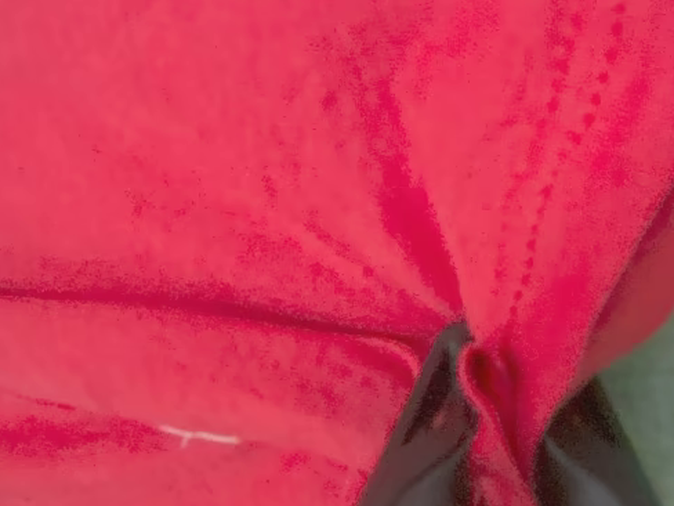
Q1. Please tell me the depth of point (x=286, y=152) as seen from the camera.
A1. The camera's distance to point (x=286, y=152) comes out to 0.105 metres.

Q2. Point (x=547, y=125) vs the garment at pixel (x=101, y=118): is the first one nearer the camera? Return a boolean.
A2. True

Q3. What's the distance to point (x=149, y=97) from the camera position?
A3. The distance from the camera to point (x=149, y=97) is 0.117 metres.

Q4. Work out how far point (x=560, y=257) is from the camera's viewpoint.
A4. Point (x=560, y=257) has a depth from the camera of 0.081 metres.

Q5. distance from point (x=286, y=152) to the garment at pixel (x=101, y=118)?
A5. In the real scene, point (x=286, y=152) and the garment at pixel (x=101, y=118) are separated by 0.035 metres, point to point.

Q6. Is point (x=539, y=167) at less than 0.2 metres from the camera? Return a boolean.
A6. True

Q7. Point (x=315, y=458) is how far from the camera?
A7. Measured from the camera, point (x=315, y=458) is 0.109 metres away.

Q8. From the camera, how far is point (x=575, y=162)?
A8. The camera's distance to point (x=575, y=162) comes out to 0.081 metres.

